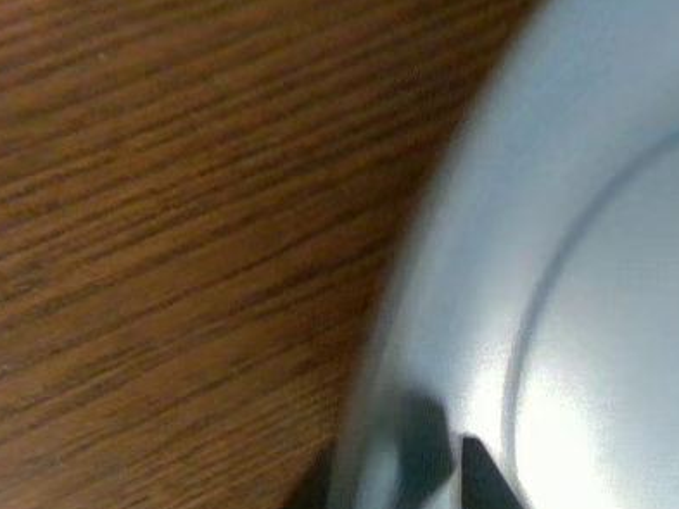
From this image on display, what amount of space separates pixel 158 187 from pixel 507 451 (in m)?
0.076

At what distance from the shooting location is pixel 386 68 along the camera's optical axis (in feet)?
0.294

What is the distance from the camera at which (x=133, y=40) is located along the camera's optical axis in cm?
8.3

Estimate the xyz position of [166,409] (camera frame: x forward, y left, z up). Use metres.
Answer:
(0.091, 0.027, -0.025)

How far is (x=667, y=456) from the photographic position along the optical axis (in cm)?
10.9

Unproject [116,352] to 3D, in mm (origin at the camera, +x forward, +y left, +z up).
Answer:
(88, 34, -15)

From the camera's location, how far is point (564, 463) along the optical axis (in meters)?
0.104

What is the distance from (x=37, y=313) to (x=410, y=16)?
73mm

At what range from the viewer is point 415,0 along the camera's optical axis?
8.9 centimetres

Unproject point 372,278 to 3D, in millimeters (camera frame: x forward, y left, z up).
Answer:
(94, -6, -4)

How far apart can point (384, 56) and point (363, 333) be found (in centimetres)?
4.6

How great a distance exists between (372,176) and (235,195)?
2.2 cm

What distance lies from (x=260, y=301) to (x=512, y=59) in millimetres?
57

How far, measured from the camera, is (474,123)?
9.1 centimetres

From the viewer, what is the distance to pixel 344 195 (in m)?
0.091

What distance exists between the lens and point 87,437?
0.089 metres

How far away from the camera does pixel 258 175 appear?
0.291 ft

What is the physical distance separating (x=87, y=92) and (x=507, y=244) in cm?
6.9
